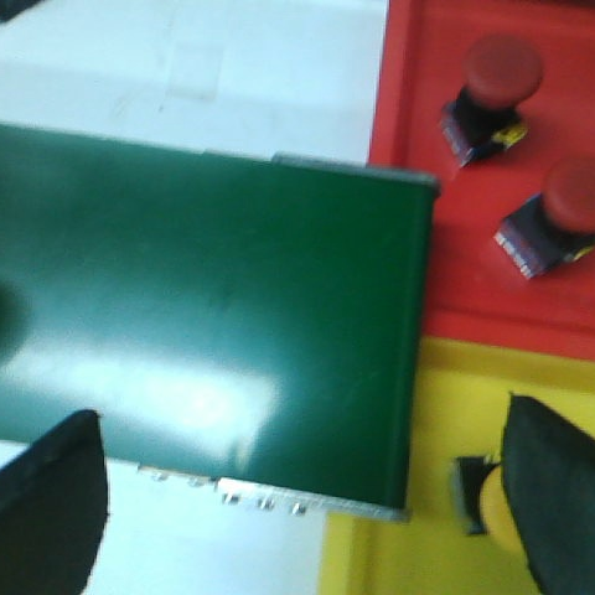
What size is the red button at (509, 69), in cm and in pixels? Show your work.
Physical size ~ 3.6 cm
Opposite edges: (465, 78), (540, 63)
Apparent size = sqrt((540 - 465)**2 + (78 - 63)**2) = 76 px
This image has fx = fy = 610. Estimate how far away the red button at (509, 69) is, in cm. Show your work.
Depth = focal length * physical size / apparent size = 610 * 3.6 / 76 = 28.9 cm
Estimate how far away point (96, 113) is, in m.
0.37
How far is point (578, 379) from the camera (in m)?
0.32
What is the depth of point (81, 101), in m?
0.37
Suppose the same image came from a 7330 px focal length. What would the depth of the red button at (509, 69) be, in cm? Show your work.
Depth = focal length * physical size / apparent size = 7330 * 3.6 / 76 = 347.2 cm
